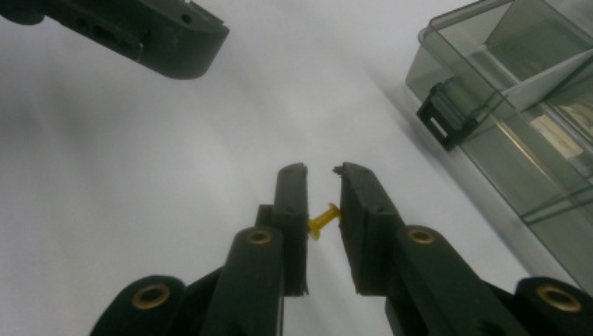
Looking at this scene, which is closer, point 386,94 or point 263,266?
point 263,266

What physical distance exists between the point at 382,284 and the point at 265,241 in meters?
0.03

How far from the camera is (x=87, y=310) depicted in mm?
129

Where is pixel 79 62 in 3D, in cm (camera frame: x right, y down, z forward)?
(-13.3, -6.5, 18.5)

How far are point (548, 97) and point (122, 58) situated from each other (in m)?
0.25

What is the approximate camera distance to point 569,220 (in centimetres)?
11.9

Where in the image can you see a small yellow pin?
(322, 217)

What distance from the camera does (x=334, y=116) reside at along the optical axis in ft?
0.56

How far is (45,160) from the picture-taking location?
0.518ft

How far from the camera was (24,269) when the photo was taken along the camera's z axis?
0.446 feet

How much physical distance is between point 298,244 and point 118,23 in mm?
70

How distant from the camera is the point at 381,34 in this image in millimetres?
199

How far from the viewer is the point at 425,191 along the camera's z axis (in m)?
0.15

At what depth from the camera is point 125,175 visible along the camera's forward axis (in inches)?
6.10

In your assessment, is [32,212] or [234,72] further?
[234,72]

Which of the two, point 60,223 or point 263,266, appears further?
point 60,223

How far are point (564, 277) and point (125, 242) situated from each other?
0.655ft

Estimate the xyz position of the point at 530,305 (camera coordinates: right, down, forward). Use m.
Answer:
(0.040, 0.024, 0.051)
